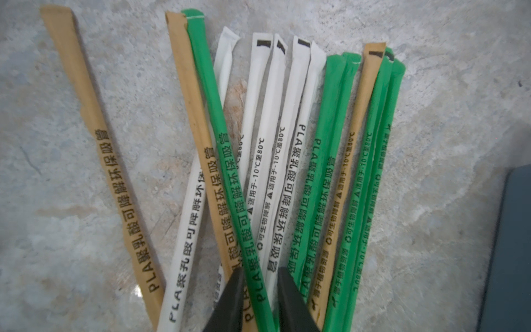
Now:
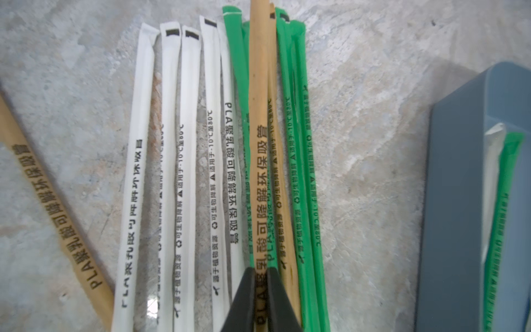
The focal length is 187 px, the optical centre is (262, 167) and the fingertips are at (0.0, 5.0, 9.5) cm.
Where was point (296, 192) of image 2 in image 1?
[349, 230]
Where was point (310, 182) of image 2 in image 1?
[366, 223]
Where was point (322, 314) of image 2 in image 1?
out of view
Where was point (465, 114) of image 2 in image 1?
out of view
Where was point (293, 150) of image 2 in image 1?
[359, 186]
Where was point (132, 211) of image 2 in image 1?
[193, 219]
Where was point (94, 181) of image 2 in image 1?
[168, 178]
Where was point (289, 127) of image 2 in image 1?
[362, 163]
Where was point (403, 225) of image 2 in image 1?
[464, 292]
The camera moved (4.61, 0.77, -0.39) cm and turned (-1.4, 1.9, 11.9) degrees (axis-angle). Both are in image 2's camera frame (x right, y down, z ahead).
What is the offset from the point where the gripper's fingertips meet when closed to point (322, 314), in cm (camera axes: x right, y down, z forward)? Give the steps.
Match in image 1: out of view, so can't triangulate
Estimated depth ≈ 12.2 cm
Right of the camera ≈ 4.0 cm
Down from the camera ≈ 9.0 cm
From the fingertips = (right, down, depth) - fingertips = (4.0, 9.0, 12.2) - (0.0, 5.0, 9.5) = (4.0, 4.0, 2.7) cm
Is that point where the fingertips would close? no
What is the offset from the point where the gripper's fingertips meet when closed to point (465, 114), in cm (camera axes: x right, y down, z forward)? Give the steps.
Match in image 1: out of view, so can't triangulate
Estimated depth ≈ 13.4 cm
Right of the camera ≈ 14.6 cm
Down from the camera ≈ -3.6 cm
From the fingertips = (right, down, depth) - fingertips = (14.6, -3.6, 13.4) - (0.0, 5.0, 9.5) = (14.6, -8.6, 3.9) cm
Is that point where the fingertips would close? no
